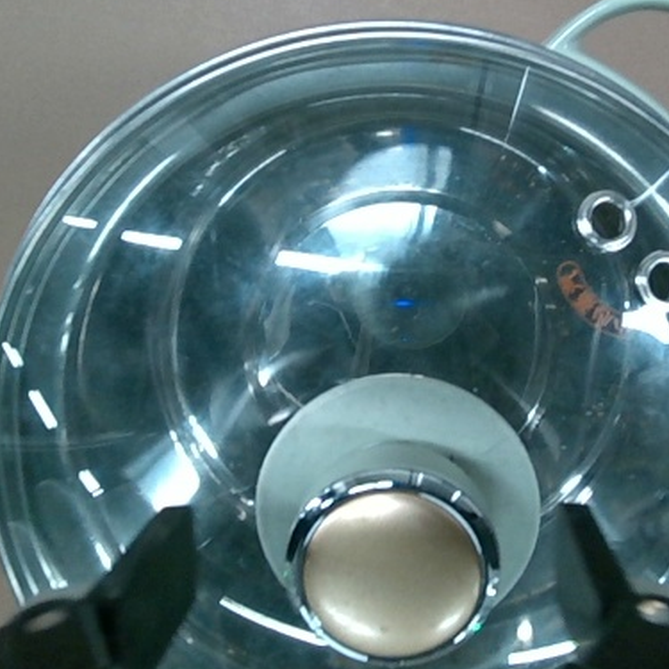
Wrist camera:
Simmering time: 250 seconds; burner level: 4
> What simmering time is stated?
250 seconds
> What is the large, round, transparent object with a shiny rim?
A glass lid
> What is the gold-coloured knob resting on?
The knob is on a glass lid.
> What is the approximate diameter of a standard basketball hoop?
A standard basketball hoop has an inner diameter of about 46 centimetres.
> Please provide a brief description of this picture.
The picture is a close view from above of cookware with a transparent cover, with dark gripper fingers visible at the lower edges.
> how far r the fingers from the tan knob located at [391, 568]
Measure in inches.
0.9 inches
